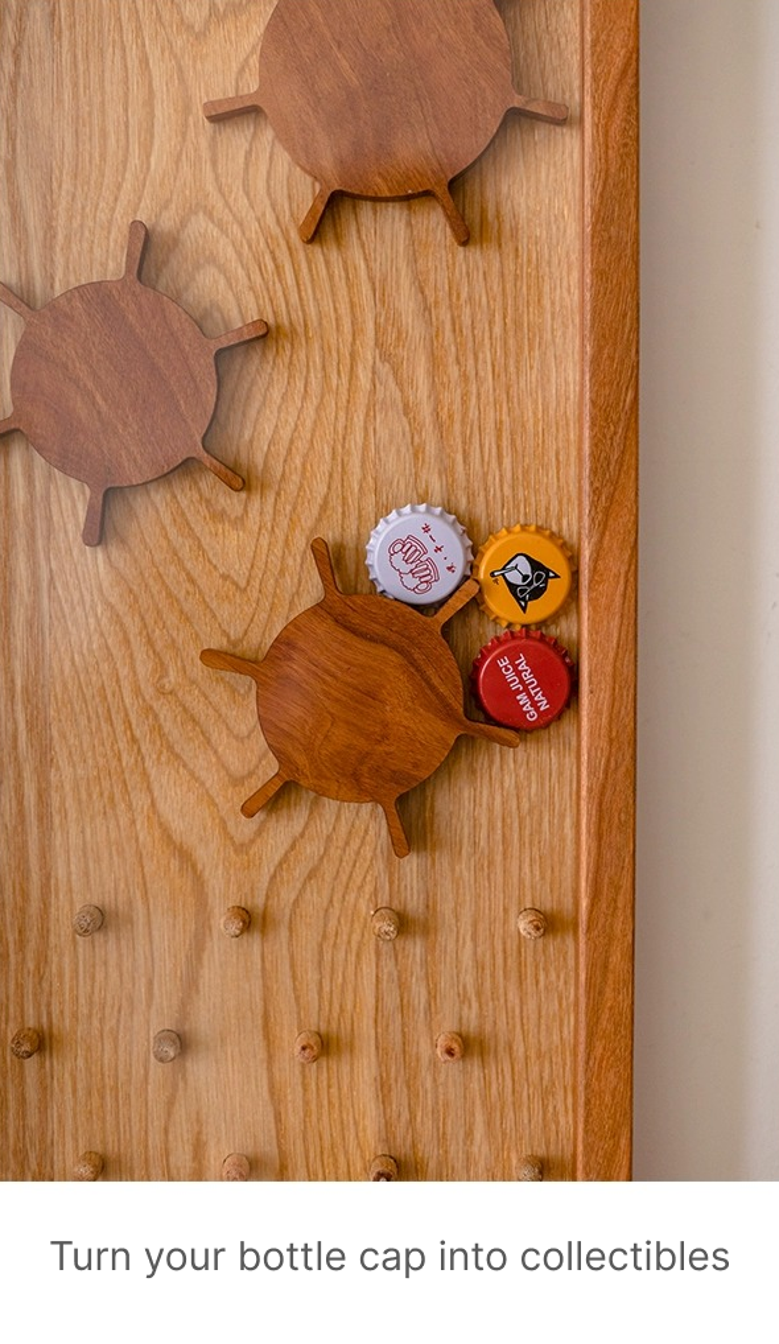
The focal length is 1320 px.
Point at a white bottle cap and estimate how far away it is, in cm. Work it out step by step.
Location: (417, 553)
Edge pixels: (369, 567), (470, 543)
Apparent span = sqrt((470 - 369)**2 + (567 - 543)**2) = 104 px
True span ~ 3.1 cm
Depth = focal length * true span / apparent span = 1320 * 3.1 / 104 = 39.3 cm
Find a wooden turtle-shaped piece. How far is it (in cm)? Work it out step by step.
Location: (359, 699)
Edge pixels: (203, 654), (515, 742)
Apparent span = sqrt((515 - 203)**2 + (742 - 654)**2) = 324 px
True span ~ 9.6 cm
Depth = focal length * true span / apparent span = 1320 * 9.6 / 324 = 39.1 cm
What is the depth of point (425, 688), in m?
0.393
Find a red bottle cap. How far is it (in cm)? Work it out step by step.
Location: (523, 679)
Edge pixels: (478, 655), (567, 703)
Apparent span = sqrt((567 - 478)**2 + (703 - 655)**2) = 101 px
True span ~ 3.0 cm
Depth = focal length * true span / apparent span = 1320 * 3.0 / 101 = 39.2 cm
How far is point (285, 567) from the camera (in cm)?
40.3
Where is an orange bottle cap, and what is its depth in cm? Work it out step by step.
Location: (523, 574)
Edge pixels: (507, 625), (538, 527)
Apparent span = sqrt((538 - 507)**2 + (625 - 527)**2) = 103 px
True span ~ 3.1 cm
Depth = focal length * true span / apparent span = 1320 * 3.1 / 103 = 39.7 cm
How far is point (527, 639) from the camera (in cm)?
39.6
